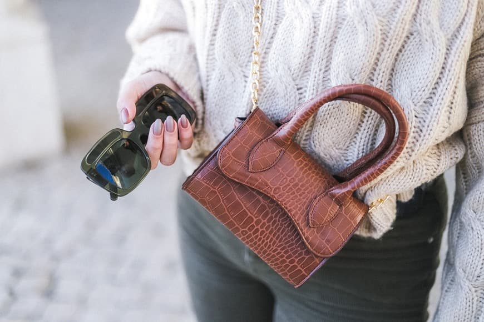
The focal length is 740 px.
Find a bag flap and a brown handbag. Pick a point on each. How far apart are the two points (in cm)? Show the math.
Bag flap: at (293, 187), depth ~ 80.3 cm
Brown handbag: at (292, 184), depth ~ 80.3 cm
Difference across the image ~ 0.3 cm
Depth difference = 80.3 - 80.3 = 0.0 cm
Straight-line distance = sqrt(difference across the image**2 + depth difference**2) = sqrt(0.3**2 + 0.0**2) = 0.3 cm
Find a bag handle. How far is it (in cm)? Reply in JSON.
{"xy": [360, 166], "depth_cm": 80.2}
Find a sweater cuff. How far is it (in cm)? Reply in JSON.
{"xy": [169, 64], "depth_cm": 92.2}
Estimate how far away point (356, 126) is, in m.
0.83
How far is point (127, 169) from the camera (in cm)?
81.2
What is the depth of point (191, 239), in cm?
101.7
